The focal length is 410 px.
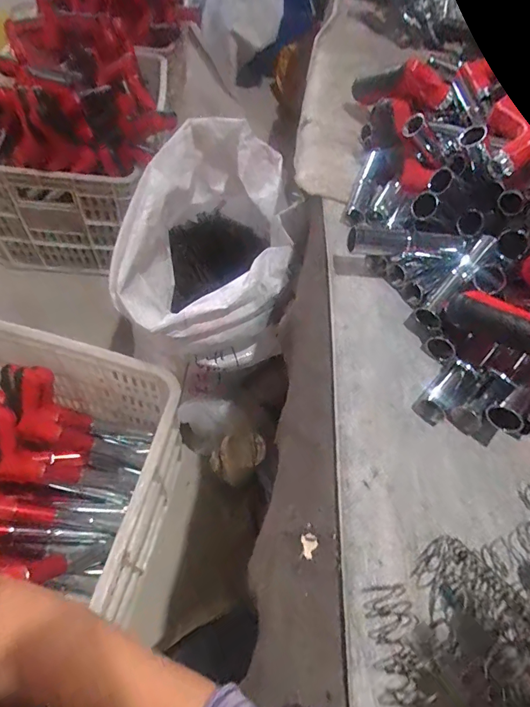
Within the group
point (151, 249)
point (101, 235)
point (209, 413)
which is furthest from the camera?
point (101, 235)

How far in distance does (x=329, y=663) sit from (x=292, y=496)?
111mm

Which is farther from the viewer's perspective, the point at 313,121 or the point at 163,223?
the point at 163,223

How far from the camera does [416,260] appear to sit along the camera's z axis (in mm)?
448

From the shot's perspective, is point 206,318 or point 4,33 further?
point 4,33

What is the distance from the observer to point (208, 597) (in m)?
0.843

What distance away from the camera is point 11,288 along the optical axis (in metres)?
1.242

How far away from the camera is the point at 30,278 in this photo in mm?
1219

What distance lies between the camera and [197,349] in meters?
0.638

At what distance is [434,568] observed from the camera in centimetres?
31.7

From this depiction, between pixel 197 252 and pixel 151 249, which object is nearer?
pixel 151 249

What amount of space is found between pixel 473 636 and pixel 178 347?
0.493 meters

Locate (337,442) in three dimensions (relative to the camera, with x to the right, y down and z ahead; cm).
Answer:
(6.4, 7.8, 35.9)

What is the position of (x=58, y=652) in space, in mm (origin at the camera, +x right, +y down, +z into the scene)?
(-134, 194, 265)

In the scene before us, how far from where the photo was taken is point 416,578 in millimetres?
313

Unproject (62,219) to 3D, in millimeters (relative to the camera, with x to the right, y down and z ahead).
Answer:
(-496, -329, 1000)

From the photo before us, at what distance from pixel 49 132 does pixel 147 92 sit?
1.862 feet

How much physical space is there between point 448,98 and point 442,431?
455 mm

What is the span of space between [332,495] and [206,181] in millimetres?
648

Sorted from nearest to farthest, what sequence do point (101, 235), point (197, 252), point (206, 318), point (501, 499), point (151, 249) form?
point (501, 499) < point (206, 318) < point (151, 249) < point (197, 252) < point (101, 235)

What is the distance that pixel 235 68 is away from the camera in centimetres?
152.7

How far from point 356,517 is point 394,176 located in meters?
0.414

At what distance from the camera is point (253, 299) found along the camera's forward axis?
1.996ft
